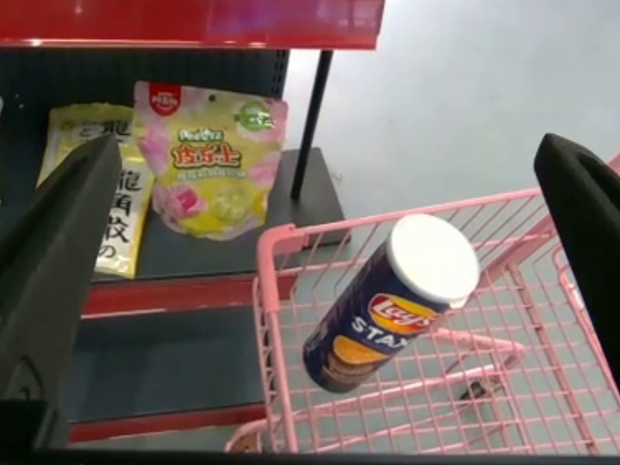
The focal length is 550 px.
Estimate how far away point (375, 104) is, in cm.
174.1
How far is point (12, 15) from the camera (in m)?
0.33
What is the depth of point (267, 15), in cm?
35.3
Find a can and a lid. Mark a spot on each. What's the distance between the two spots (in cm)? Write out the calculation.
Can: at (414, 281), depth: about 36.0 cm
Lid: at (429, 248), depth: about 37.7 cm
Offset in the image plane: about 2.4 cm
Depth offset = 37.7 - 36.0 = 1.7 cm
Distance = sqrt(offset in the image plane^2 + depth offset^2) = sqrt(2.4^2 + 1.7^2) = 2.9 cm
